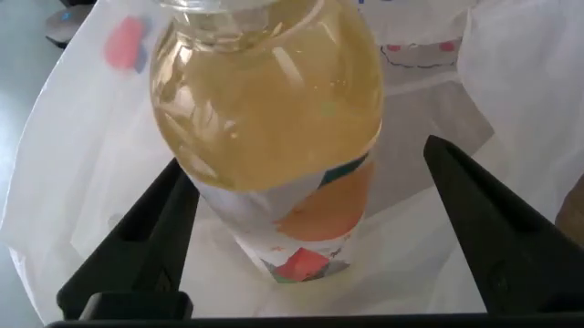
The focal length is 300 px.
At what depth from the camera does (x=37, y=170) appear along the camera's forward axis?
11.7 centimetres

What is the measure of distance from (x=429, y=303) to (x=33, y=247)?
160 mm

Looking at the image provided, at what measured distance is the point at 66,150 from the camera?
12.8 cm

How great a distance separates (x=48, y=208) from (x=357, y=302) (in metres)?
0.146

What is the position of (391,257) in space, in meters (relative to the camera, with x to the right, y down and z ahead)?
(0.055, 0.051, 0.161)

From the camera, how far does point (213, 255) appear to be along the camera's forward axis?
0.159 meters

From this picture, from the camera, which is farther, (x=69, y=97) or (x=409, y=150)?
(x=409, y=150)

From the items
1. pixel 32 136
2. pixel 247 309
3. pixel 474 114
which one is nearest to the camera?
pixel 32 136

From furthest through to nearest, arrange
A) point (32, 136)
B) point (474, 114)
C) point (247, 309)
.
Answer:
1. point (474, 114)
2. point (247, 309)
3. point (32, 136)

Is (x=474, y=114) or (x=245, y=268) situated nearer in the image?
(x=245, y=268)

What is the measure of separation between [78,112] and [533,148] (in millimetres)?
212

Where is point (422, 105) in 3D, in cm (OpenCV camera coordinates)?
(9.8, -4.3, 22.2)

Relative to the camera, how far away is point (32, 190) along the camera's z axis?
11.5 cm

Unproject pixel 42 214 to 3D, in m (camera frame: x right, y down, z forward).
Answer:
(-0.099, 0.021, 0.118)

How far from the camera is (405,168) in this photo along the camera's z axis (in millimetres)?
199

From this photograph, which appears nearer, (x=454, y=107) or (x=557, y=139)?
(x=557, y=139)

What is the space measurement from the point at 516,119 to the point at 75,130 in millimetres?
221

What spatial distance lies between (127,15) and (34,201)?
3.29 inches

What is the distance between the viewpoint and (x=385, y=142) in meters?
0.211

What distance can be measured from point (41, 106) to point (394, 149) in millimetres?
193

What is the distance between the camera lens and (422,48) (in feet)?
0.765

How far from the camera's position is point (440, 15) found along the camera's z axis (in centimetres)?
20.9

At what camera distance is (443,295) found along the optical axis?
12.6 centimetres
